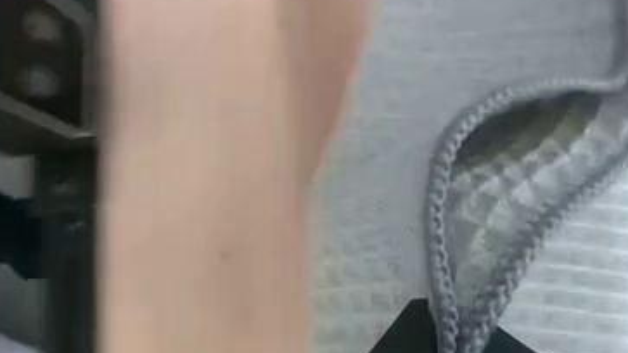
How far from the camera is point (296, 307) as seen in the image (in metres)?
0.177

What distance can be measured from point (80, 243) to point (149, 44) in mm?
73

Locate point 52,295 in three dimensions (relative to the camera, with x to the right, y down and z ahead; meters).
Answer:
(-0.085, 0.040, 0.197)

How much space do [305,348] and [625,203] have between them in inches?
4.27

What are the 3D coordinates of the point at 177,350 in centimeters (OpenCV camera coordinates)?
(-4.2, 5.5, 18.2)

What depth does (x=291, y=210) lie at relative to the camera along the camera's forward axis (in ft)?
0.609

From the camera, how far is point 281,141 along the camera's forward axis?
19.3cm

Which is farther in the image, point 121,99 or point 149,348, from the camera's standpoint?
point 121,99

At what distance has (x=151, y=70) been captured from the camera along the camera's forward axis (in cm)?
21.1

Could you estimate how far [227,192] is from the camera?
0.192 meters

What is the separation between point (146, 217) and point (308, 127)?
0.062 m

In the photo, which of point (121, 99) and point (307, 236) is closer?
point (307, 236)

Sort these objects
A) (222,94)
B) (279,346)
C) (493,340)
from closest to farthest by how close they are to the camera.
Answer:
(493,340) < (279,346) < (222,94)

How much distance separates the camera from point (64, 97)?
0.188m

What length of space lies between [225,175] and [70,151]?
0.169 feet

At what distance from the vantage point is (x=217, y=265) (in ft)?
0.611

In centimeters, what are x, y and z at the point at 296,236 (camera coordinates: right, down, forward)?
(-0.5, 1.9, 18.3)

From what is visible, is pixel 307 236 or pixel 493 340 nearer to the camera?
pixel 493 340

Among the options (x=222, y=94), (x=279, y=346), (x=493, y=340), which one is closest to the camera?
(x=493, y=340)

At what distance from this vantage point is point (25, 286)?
1.114m

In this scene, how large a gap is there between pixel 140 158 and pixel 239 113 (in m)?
0.037

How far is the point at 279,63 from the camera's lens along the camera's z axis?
201 millimetres

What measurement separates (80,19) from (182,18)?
3.2 cm
